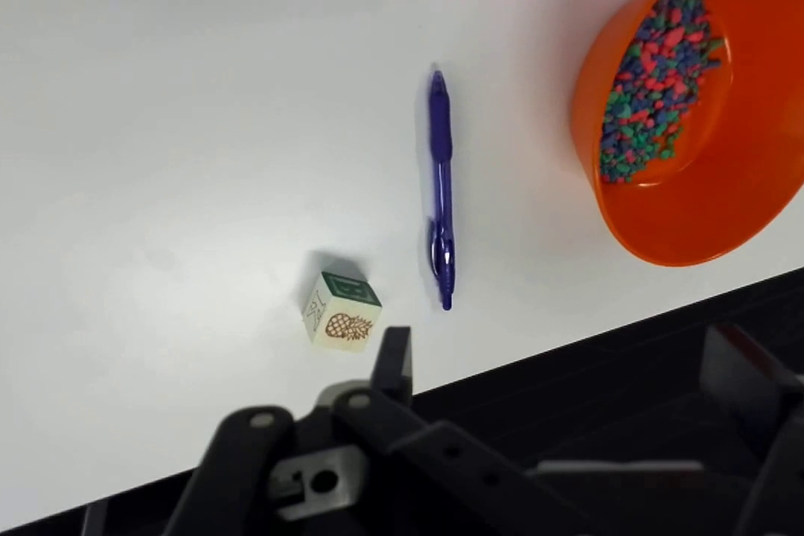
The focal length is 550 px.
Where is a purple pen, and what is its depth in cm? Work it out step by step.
Pixel: (441, 178)
Endpoints: (441, 73), (442, 306)
Size in the image = sqrt((442 - 441)^2 + (306 - 73)^2) = 233 px
True size: about 13.8 cm
Distance = focal length * true size / size in the image = 550 * 13.8 / 233 = 32.6 cm
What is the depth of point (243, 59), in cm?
24.6
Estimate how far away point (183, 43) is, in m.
0.234
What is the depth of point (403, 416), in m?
0.110
